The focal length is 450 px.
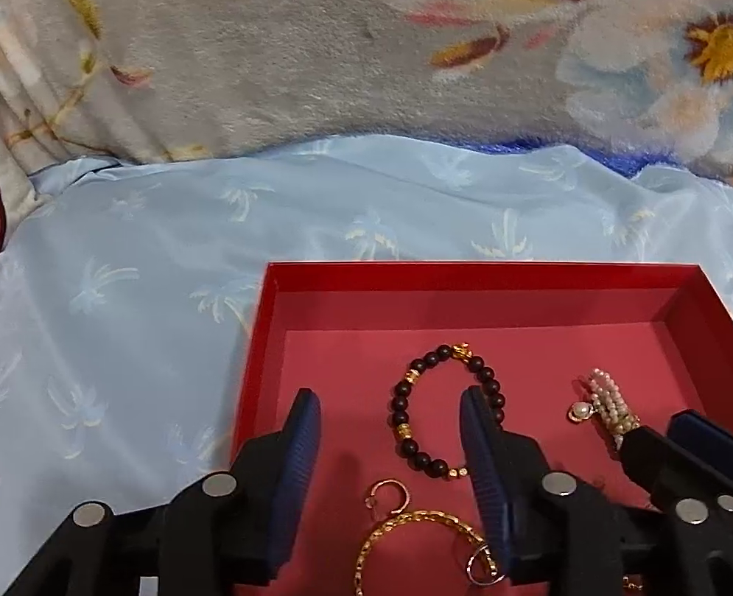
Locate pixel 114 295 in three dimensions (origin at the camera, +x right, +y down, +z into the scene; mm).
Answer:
(-153, -1, 246)

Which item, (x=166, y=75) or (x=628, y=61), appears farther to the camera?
(x=166, y=75)

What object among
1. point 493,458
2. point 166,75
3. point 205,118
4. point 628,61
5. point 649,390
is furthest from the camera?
point 205,118

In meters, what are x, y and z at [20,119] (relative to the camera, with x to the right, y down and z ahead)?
(-0.346, -0.170, 0.326)

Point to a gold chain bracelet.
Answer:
(425, 583)

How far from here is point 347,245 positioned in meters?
0.267

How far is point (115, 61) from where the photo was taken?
0.920 ft

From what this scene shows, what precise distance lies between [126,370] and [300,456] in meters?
0.162

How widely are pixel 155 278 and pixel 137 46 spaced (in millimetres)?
182

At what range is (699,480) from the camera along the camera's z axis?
9.3 cm

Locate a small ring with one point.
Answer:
[482,565]

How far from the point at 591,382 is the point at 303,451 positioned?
167mm

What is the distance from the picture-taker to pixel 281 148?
1.144 feet

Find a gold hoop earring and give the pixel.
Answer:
[388,495]

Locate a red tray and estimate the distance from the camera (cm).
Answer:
(484, 281), 21.9 cm

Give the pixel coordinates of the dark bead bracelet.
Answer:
(414, 392)

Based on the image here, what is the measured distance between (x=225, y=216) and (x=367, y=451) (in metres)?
0.183

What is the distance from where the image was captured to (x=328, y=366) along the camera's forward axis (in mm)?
227

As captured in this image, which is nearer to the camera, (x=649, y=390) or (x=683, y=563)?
(x=683, y=563)

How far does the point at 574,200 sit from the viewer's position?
28.0cm

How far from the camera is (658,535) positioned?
6.5cm

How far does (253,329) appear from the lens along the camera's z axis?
0.603ft
